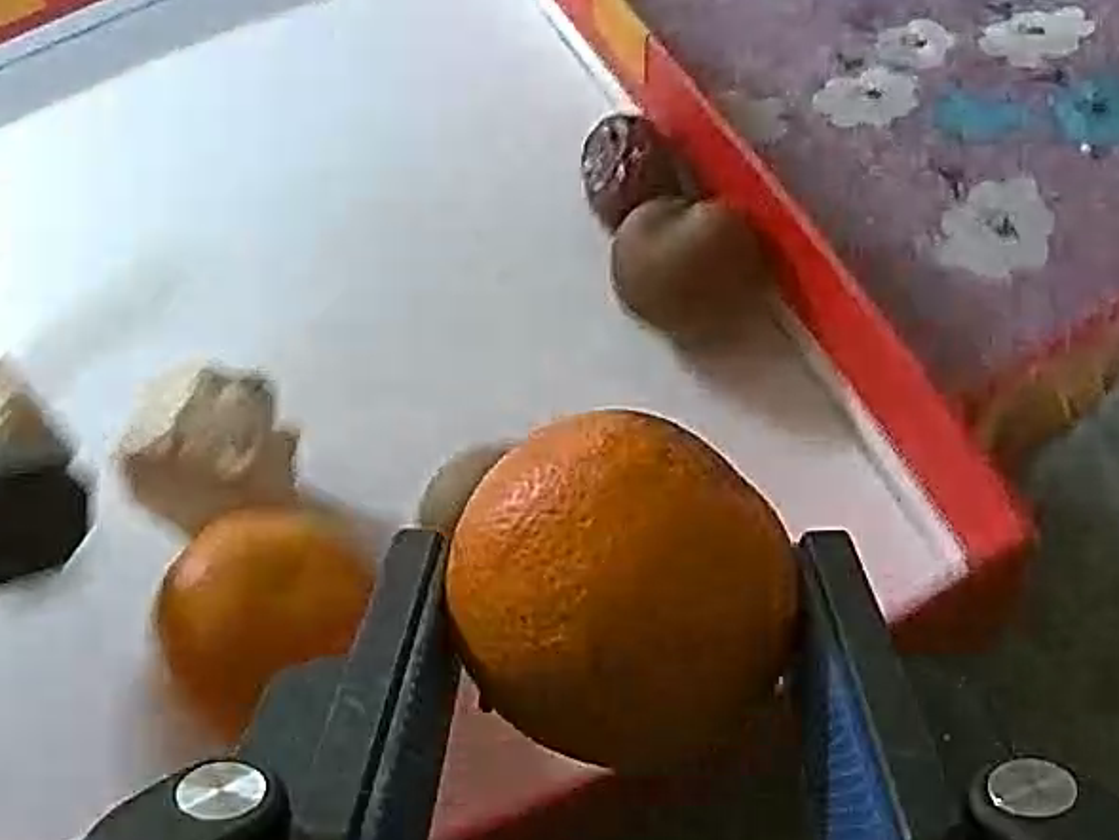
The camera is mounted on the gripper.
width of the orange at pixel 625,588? About 3.3 centimetres.
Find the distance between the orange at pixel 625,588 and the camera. About 9.9 centimetres.
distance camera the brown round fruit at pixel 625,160 About 21.2 centimetres.
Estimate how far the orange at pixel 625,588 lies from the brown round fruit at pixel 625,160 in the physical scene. About 12.2 centimetres.
